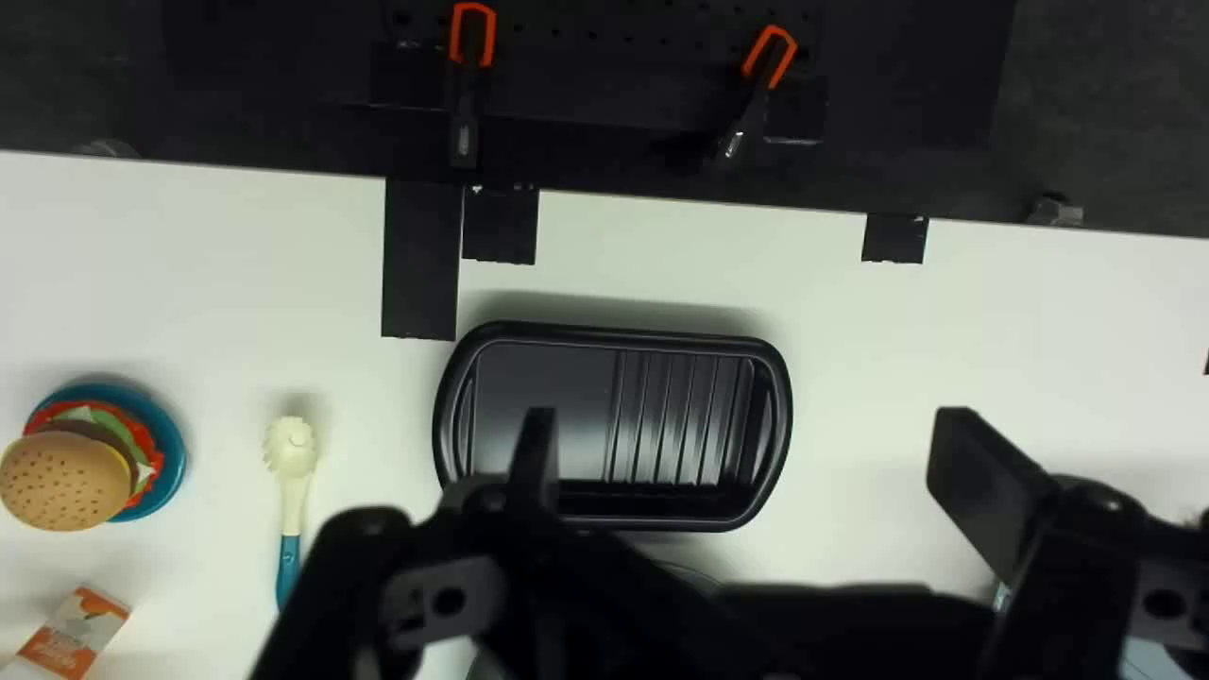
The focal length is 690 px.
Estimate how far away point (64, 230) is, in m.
0.431
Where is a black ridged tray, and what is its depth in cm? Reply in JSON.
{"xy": [780, 415], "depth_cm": 50.5}
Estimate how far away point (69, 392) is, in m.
0.446
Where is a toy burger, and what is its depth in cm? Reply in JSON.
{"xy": [65, 479], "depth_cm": 40.5}
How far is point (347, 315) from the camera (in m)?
0.471
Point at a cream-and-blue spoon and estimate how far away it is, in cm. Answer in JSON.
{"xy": [291, 501], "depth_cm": 48.8}
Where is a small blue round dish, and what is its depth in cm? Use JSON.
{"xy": [170, 452], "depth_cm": 46.3}
